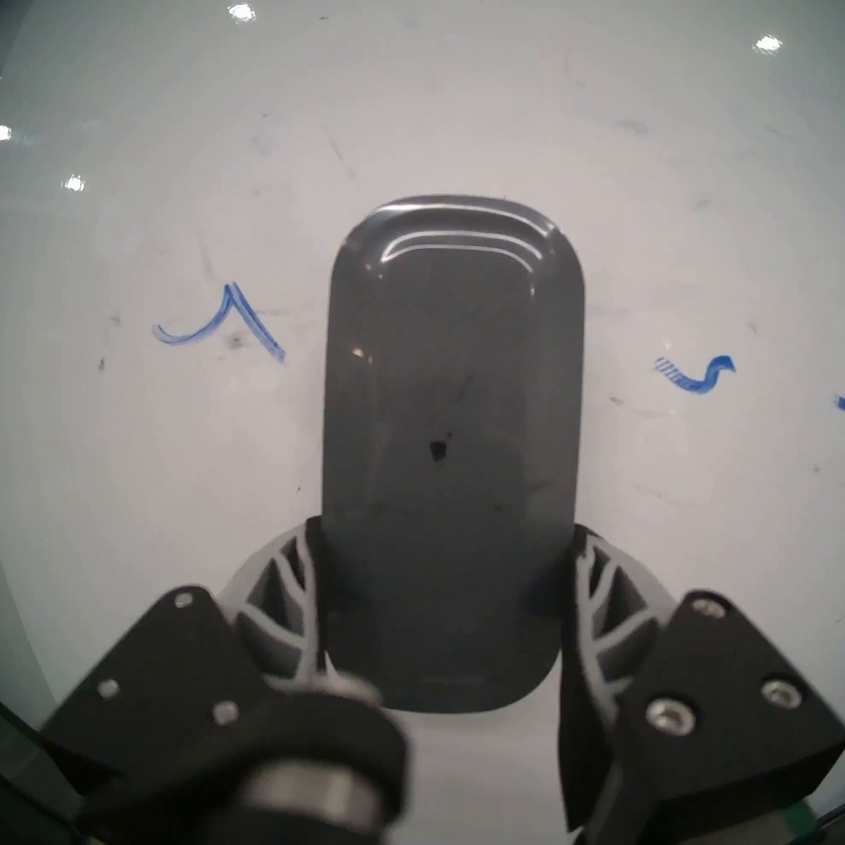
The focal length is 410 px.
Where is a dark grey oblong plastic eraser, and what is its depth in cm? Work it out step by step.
Pixel: (456, 294)
Opposite edges: (323, 448), (577, 459)
Size in pixels = √((577 - 323)² + (459 - 448)²) = 254 px
Real size ≈ 6.0 cm
Distance from the camera = focal length · real size / size in pixels = 410 · 6.0 / 254 = 9.7 cm
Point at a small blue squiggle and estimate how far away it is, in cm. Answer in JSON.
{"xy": [721, 362], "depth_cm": 11.1}
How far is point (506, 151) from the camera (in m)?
0.107
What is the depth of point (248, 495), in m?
0.139
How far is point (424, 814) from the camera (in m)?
0.163
